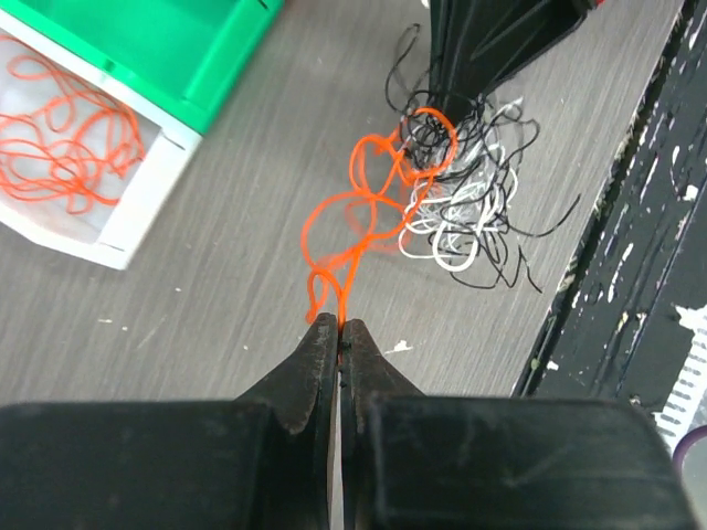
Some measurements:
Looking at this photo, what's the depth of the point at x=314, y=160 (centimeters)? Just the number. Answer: 38.8
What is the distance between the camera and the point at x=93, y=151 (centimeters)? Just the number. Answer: 38.3
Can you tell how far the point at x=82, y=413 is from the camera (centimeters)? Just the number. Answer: 3.4
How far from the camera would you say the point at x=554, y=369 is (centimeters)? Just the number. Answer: 39.2
